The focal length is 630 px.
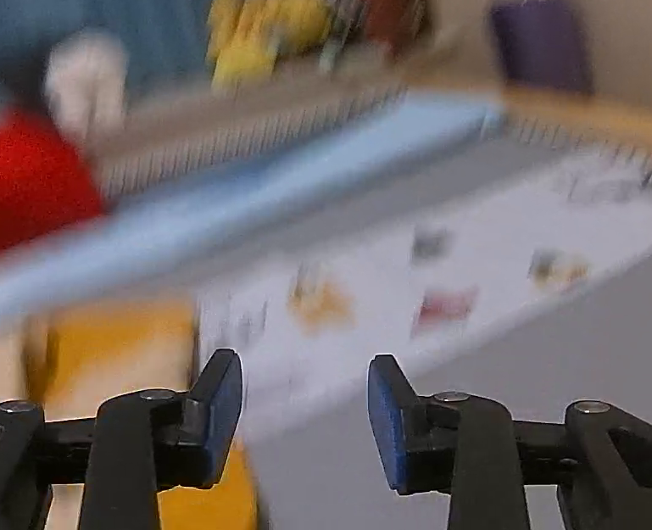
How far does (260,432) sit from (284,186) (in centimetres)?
63.4

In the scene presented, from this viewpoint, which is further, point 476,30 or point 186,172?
point 476,30

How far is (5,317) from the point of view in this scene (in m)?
0.897

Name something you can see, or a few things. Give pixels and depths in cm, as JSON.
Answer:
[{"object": "blue roll", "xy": [227, 202], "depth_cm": 109.5}, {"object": "printed white sheet", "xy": [439, 295], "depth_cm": 67.9}]

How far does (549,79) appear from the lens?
143.0 centimetres

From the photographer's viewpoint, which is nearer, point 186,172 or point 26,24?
point 186,172

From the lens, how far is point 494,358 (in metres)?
0.552

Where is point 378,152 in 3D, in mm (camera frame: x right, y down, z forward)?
(95, -201, 1125)

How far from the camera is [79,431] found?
8.9cm

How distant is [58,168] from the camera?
105.2 cm

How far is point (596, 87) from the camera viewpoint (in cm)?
145.9

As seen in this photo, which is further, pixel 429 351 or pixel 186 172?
pixel 186 172

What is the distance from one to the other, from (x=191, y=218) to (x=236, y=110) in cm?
60.7

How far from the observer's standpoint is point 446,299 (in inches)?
26.20

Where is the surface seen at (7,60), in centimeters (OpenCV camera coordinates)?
(-62.0, -39.0, 107.8)

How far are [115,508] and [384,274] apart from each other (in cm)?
69.5

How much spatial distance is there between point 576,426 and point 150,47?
7.387ft

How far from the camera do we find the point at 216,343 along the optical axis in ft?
2.272
